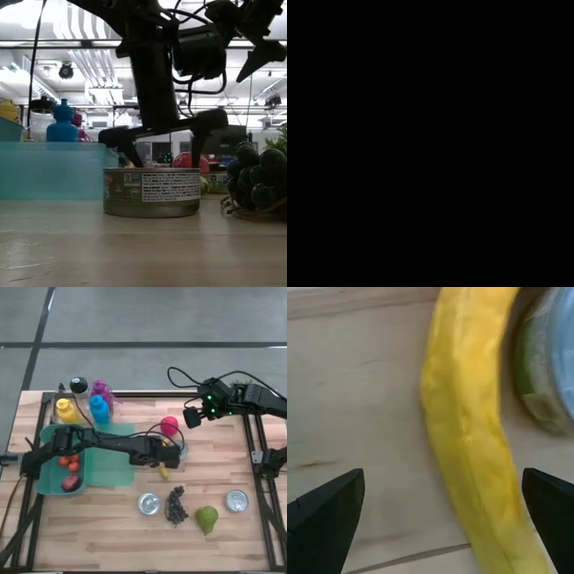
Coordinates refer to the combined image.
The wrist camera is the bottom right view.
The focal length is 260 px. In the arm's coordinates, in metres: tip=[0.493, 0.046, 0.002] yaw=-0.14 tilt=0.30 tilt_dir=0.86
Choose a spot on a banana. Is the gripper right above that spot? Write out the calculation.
Banana: pixel (471, 438)
Going straight down, the gripper lands at: (445, 477)
Gap right in the picture ≈ 0.005 m
Gap up in the picture ≈ 0.019 m
Picture right, in the arm's axes = (cos(yaw), sin(yaw)) = (cos(-0.14), sin(-0.14)) = (0.990, -0.140)
Picture up, in the arm's axes = (-sin(yaw), cos(yaw)) = (0.140, 0.990)
Move = gap right × picture right + gap up × picture up = 0.005 × (0.990, -0.140) + 0.019 × (0.140, 0.990) = (0.008, 0.018) m
New position = tip + move = (0.493, 0.046) + (0.008, 0.018) = (0.501, 0.064) m
Distance to move = √(0.008² + 0.018²) = 0.01970 m
Lined up (within 0.02 m)? 0.01970 < 0.02, so yes
